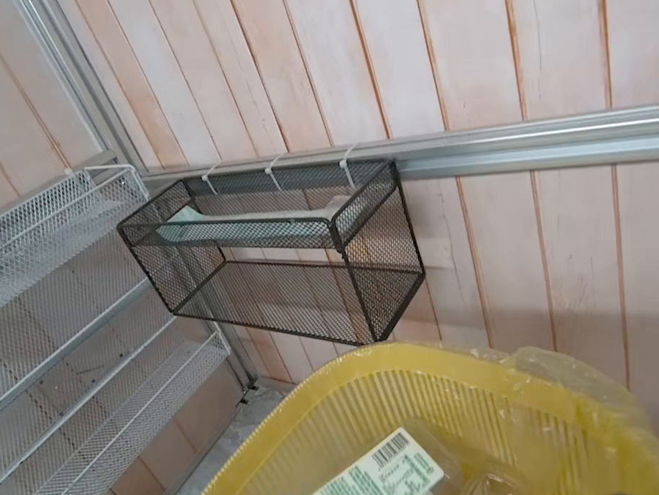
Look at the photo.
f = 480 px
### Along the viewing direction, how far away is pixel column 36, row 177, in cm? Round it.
66 cm

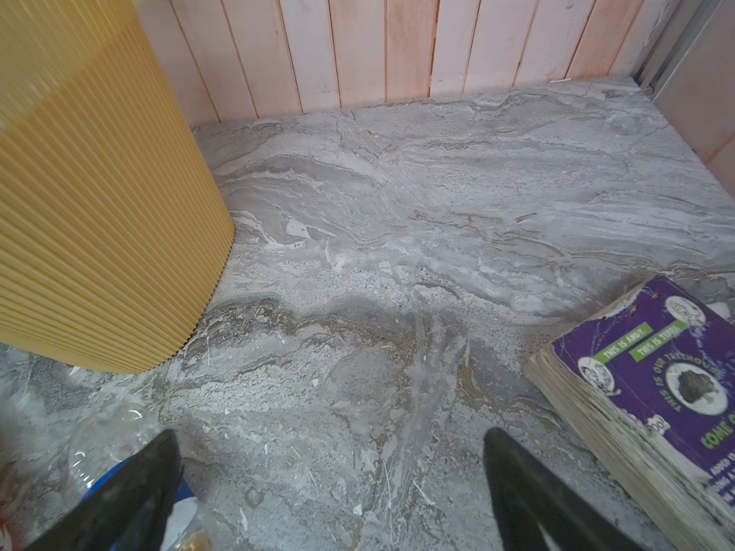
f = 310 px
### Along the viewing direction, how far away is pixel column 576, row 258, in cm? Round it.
30 cm

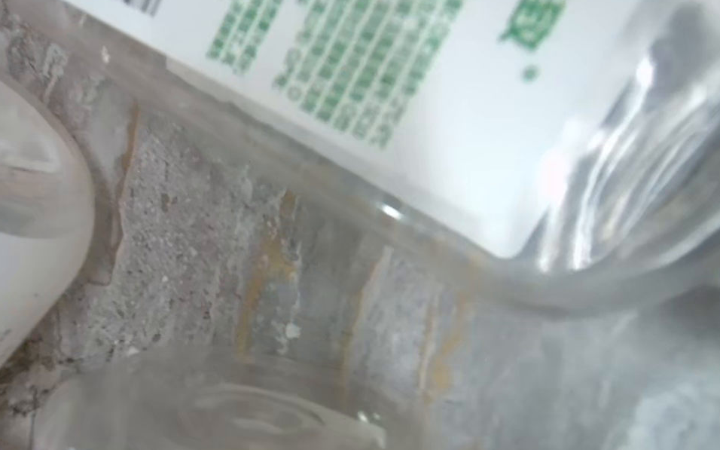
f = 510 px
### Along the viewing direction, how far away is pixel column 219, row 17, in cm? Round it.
8 cm

